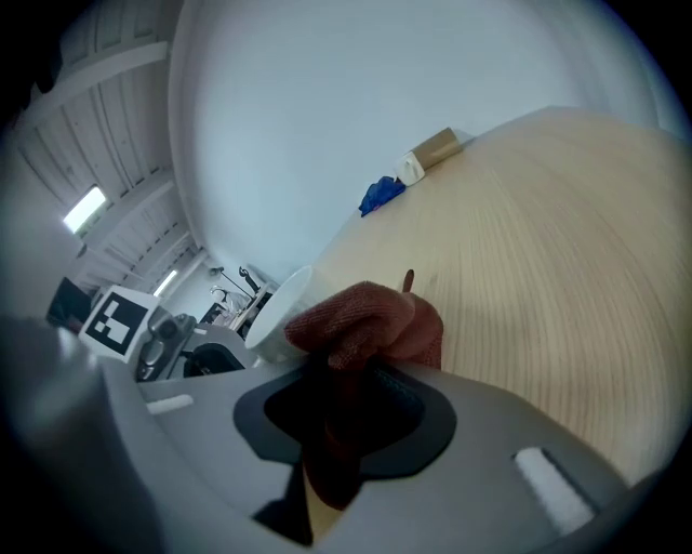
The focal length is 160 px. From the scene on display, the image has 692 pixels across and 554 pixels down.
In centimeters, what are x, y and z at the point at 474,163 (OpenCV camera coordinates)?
(29.3, -25.9, 27.8)

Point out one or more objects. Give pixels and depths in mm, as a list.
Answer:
- cloth [367, 320]: 88 mm

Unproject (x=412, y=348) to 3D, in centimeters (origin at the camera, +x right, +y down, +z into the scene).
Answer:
(4.4, 5.0, 10.2)

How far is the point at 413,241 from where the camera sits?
0.25 metres

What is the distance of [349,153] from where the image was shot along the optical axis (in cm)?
66.4

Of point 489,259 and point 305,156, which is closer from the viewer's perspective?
point 489,259

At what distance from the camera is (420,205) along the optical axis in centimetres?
32.9

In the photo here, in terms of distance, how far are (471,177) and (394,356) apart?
0.36 meters

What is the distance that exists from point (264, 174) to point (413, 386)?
128.8 cm

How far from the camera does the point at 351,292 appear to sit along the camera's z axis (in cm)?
9.2

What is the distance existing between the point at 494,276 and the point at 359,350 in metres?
0.13

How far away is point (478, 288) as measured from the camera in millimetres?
118

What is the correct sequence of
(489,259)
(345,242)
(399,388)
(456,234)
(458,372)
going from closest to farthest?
(399,388)
(458,372)
(489,259)
(456,234)
(345,242)

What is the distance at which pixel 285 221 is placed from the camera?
120.2cm

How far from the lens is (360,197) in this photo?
83.0 centimetres

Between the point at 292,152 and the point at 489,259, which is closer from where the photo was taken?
the point at 489,259

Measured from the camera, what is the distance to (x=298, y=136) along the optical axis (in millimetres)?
671

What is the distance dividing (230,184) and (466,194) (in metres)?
1.63
